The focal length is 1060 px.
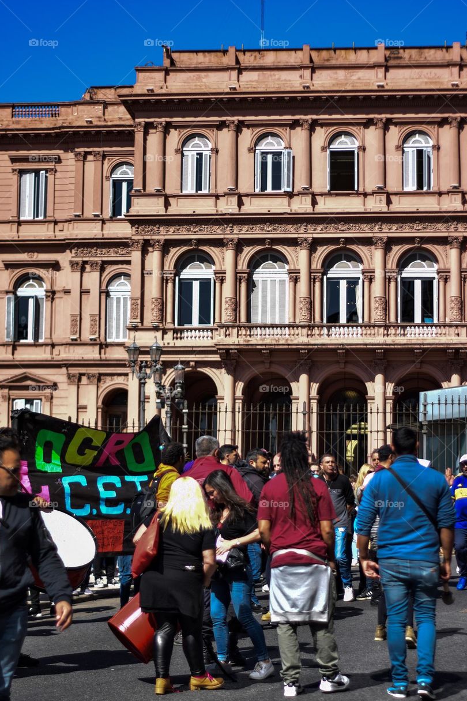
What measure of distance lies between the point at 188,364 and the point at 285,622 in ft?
93.1

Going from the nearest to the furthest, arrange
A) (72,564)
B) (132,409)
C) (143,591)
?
(143,591), (72,564), (132,409)

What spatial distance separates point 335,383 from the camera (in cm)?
3716

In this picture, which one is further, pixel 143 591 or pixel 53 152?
pixel 53 152

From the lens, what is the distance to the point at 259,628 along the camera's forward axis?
8834mm

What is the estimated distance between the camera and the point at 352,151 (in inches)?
1457

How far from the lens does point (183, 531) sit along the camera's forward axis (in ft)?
26.6

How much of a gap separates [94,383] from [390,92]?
49.4 ft

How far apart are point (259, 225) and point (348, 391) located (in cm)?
667

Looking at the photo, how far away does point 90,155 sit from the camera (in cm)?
4128

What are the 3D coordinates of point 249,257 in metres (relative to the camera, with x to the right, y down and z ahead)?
(0.55, -3.20, 36.64)

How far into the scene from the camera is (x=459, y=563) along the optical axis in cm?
1633

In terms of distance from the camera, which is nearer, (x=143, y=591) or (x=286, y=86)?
(x=143, y=591)

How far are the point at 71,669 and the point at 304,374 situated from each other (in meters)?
26.2

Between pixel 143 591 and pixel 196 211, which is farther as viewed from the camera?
pixel 196 211

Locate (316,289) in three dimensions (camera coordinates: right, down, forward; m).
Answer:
(2.86, -2.09, 36.33)

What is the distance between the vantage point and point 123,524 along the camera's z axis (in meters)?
13.2

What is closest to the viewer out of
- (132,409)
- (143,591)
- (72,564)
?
(143,591)

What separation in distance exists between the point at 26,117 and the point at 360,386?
17350 millimetres

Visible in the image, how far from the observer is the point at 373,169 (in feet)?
120

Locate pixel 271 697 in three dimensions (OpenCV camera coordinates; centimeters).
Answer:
(28, 261, 795)

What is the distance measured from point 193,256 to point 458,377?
1007 cm

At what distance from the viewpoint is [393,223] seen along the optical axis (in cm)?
3618
